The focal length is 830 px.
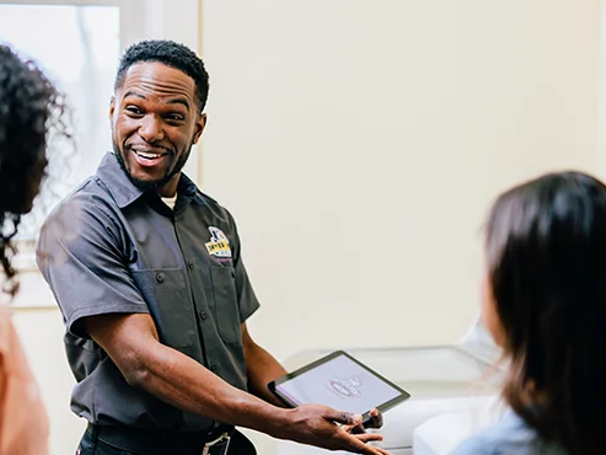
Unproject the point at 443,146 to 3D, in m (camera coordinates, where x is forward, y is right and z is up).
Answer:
(2.23, 0.37, 0.21)

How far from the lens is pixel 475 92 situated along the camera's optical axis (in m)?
2.24

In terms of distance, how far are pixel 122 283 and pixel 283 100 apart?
3.08ft

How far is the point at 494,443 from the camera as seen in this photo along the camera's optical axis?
805 millimetres

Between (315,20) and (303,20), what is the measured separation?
0.10 ft

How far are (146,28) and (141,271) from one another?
0.90 m

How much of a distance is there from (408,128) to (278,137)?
35 cm

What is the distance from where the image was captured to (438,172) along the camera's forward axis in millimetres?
2235

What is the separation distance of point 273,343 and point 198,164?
0.50 meters

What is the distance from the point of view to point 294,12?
2.11 metres

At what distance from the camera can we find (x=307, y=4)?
2116mm

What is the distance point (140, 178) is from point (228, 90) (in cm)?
71

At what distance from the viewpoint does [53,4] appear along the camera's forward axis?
6.77 feet

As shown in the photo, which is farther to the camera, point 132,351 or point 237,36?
point 237,36

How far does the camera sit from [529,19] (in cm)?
224

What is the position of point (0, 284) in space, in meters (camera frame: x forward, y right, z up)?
(0.79, -0.29, -0.05)

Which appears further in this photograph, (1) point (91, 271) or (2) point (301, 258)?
(2) point (301, 258)

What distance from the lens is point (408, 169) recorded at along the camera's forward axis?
222 centimetres

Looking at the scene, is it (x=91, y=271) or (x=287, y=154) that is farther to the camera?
(x=287, y=154)

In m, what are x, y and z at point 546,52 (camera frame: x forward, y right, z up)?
(2.26, 0.65, 0.47)

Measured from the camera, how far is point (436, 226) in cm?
225
